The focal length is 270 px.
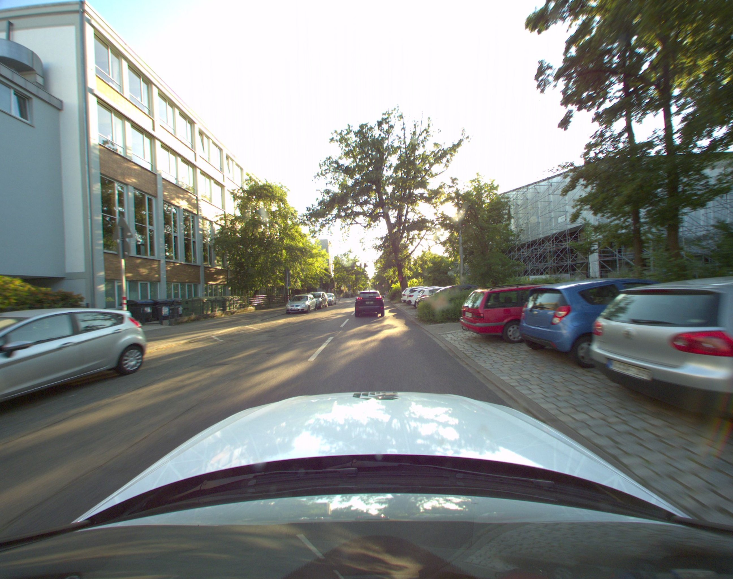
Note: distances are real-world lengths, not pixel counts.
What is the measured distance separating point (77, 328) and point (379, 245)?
88.7 feet

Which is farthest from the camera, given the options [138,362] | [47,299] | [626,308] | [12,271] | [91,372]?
[12,271]

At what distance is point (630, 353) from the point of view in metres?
3.20

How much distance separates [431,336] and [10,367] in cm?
874

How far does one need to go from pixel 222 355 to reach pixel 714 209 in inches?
1734

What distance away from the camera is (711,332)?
261cm

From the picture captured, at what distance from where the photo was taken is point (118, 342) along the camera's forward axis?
557 cm

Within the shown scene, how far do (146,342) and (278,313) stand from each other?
1598 centimetres

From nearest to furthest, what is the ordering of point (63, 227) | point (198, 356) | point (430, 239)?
1. point (198, 356)
2. point (63, 227)
3. point (430, 239)

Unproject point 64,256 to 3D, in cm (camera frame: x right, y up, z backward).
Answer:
(-1683, 169, -1500)

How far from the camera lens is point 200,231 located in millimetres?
24589

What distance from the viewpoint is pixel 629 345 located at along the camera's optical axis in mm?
3220

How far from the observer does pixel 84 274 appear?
1510 centimetres

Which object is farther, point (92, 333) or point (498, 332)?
point (498, 332)

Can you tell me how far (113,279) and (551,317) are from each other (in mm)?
21807

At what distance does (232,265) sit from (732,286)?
29036 millimetres

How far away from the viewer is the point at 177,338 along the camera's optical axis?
424 inches

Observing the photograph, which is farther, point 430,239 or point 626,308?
point 430,239

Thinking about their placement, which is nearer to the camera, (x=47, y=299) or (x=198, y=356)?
(x=198, y=356)

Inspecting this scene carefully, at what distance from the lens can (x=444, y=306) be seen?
12.6 metres

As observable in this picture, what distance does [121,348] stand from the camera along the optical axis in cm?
557

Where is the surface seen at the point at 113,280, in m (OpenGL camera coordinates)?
(-15.34, 0.41, -16.30)

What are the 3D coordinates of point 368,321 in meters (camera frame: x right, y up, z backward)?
(-0.14, -1.64, -13.62)
